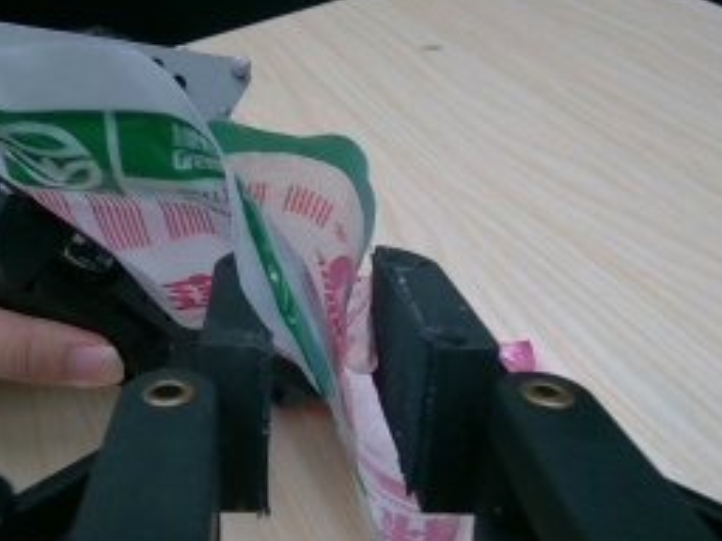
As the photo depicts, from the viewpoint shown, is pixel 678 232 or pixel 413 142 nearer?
pixel 678 232

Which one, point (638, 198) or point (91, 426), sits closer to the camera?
point (91, 426)

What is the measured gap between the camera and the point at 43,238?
17.3 centimetres

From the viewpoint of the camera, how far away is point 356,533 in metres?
0.22

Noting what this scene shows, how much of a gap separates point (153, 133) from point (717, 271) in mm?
297

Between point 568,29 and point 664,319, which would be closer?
point 664,319

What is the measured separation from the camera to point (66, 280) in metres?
0.18

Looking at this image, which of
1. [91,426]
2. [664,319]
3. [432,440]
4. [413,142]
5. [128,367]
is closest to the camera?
[432,440]

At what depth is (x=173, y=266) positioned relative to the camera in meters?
0.14

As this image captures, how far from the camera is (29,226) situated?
17.1cm

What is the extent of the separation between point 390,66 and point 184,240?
0.35 metres

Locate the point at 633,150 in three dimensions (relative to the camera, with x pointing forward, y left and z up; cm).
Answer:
(38.0, -15.5, 7.0)

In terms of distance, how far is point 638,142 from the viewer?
386 millimetres

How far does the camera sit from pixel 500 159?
1.223ft

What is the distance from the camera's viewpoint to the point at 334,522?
8.87 inches

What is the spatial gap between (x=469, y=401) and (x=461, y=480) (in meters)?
0.01

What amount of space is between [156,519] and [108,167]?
0.09 meters

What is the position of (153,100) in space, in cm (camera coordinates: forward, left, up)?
(9.8, 3.5, 2.9)

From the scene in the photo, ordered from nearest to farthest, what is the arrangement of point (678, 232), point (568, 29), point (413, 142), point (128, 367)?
point (128, 367), point (678, 232), point (413, 142), point (568, 29)

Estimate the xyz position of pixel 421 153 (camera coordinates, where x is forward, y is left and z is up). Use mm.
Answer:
(374, -35, 70)

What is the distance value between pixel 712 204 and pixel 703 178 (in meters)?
0.02

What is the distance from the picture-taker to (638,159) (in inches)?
14.76

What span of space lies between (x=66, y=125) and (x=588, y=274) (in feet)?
0.86
